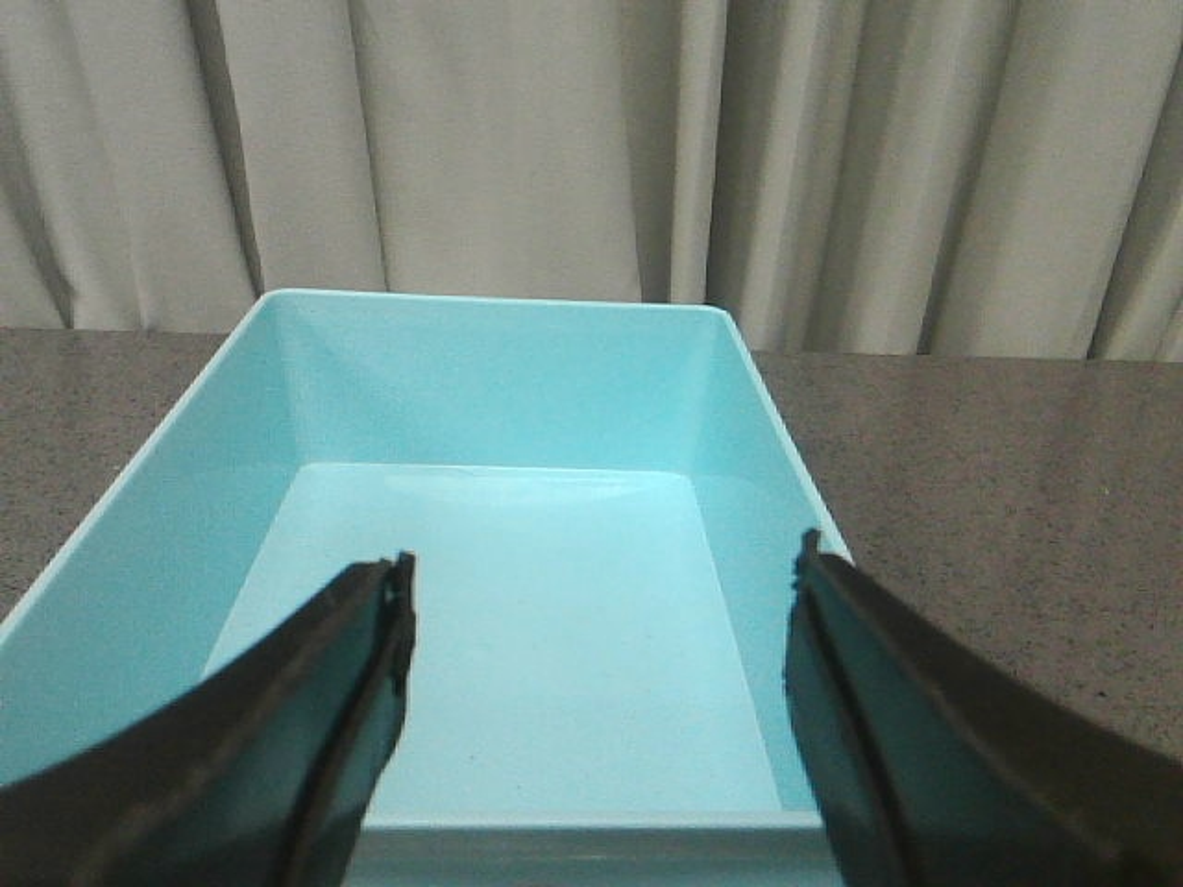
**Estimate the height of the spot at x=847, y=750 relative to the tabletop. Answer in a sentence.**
Measured up from the tabletop, the spot at x=847, y=750 is at 19.8 cm.

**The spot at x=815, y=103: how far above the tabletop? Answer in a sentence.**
The spot at x=815, y=103 is 17.5 cm above the tabletop.

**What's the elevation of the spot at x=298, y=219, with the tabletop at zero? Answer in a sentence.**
Relative to the tabletop, the height of the spot at x=298, y=219 is 8.9 cm.

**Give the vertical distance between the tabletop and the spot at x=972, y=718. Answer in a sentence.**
The spot at x=972, y=718 is 21.7 cm above the tabletop.

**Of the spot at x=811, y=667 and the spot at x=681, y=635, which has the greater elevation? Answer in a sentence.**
The one that's higher is the spot at x=811, y=667.

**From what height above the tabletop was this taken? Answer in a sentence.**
The camera is 27.3 cm above the tabletop.

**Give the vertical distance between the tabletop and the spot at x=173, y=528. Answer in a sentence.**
Relative to the tabletop, the height of the spot at x=173, y=528 is 6.8 cm.

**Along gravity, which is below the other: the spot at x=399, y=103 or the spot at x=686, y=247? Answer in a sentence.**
The one that's lower is the spot at x=686, y=247.

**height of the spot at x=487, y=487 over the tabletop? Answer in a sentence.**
The spot at x=487, y=487 is 0.0 cm above the tabletop.

